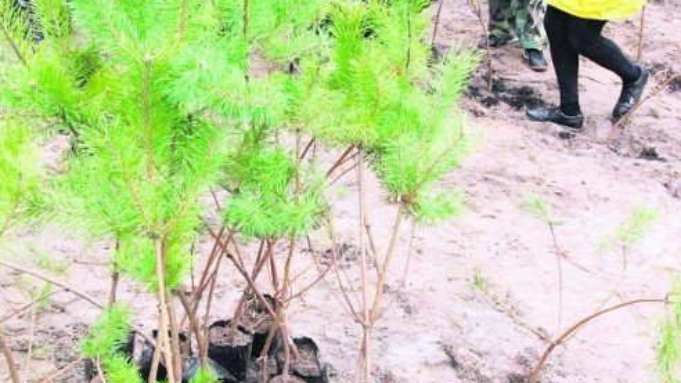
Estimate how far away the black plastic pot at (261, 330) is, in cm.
272.4
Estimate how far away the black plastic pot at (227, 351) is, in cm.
257.8
